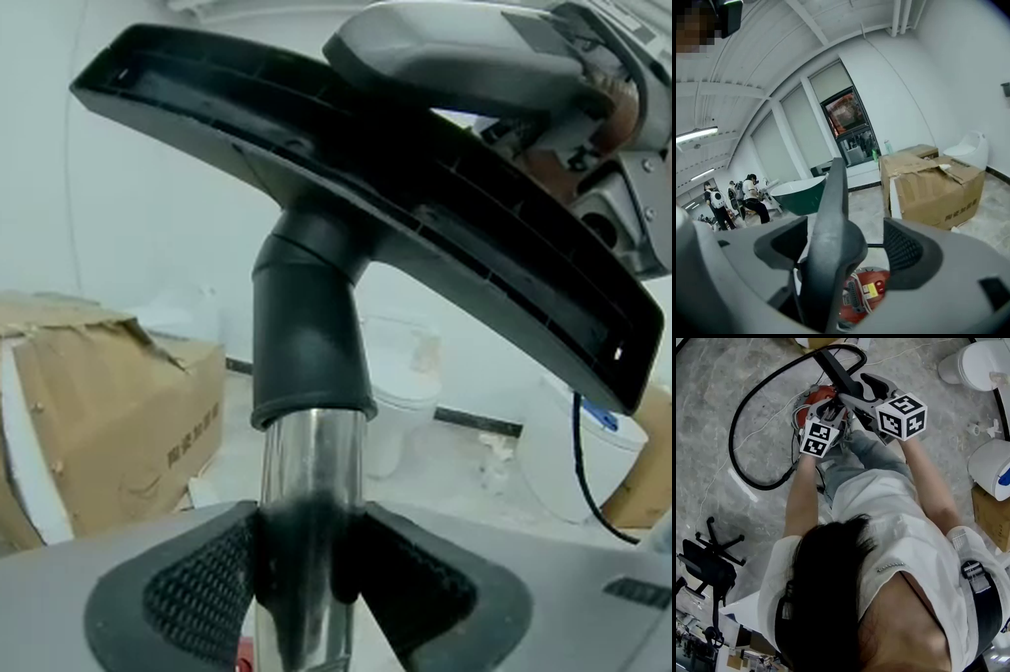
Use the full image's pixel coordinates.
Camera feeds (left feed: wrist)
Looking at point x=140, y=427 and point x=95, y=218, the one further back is point x=95, y=218.
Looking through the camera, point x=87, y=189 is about 1.22 metres away.
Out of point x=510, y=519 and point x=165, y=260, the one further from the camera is point x=165, y=260.
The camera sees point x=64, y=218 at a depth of 1.12 metres.
